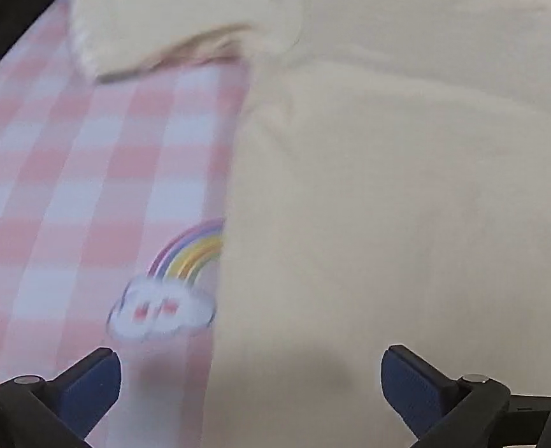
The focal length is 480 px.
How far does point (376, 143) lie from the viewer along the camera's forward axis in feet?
0.844

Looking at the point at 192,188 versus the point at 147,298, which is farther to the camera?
the point at 192,188

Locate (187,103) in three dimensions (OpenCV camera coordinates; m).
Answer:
(-0.052, -0.072, 0.276)

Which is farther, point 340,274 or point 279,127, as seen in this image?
point 279,127

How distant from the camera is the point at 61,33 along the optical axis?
0.339 m

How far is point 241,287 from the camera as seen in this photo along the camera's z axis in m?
0.196

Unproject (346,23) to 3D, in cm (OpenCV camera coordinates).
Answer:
(5.7, -15.8, 35.2)

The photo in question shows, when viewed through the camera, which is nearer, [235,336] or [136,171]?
[235,336]

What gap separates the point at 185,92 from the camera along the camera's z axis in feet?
0.929

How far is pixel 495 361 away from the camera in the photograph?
0.581 feet

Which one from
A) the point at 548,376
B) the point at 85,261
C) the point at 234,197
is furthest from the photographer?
the point at 234,197

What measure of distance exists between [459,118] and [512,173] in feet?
0.168

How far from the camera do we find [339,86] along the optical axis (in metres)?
0.292

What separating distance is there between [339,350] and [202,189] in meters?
0.103

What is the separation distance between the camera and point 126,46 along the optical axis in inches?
12.65

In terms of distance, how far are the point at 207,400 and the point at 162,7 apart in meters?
0.323

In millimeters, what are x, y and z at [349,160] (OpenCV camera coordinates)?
(39, -33, 247)

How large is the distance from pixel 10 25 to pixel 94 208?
23.1 centimetres

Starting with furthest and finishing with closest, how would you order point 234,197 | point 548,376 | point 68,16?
point 68,16 → point 234,197 → point 548,376

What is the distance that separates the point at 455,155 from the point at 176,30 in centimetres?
22.0

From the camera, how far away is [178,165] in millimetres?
242

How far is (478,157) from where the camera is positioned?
25.6 centimetres

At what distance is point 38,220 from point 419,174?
7.71 inches
